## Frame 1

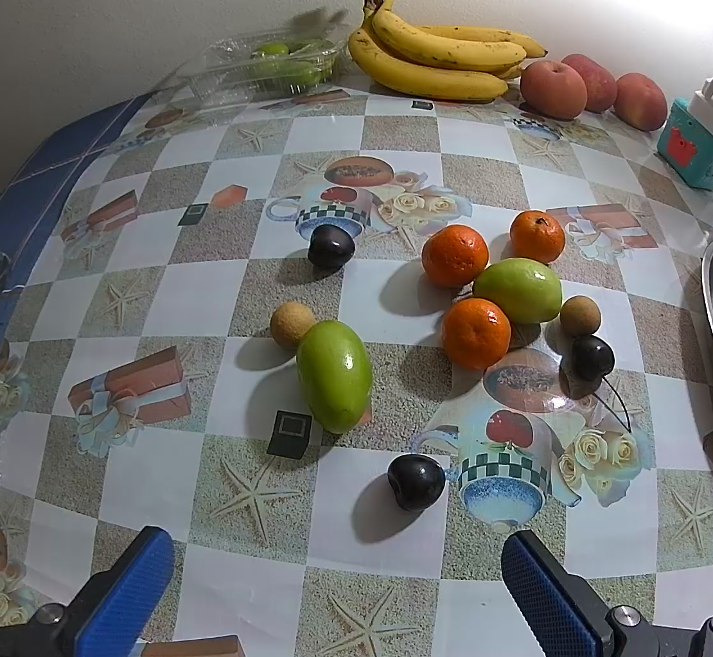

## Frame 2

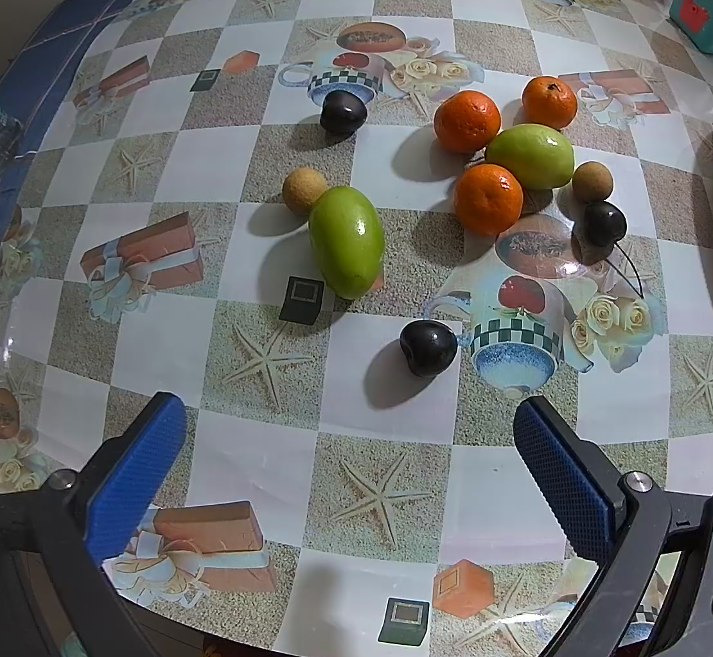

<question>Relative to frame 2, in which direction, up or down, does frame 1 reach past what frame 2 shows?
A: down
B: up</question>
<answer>B</answer>
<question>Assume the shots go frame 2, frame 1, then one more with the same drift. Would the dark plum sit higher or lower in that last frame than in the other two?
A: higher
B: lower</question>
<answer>B</answer>
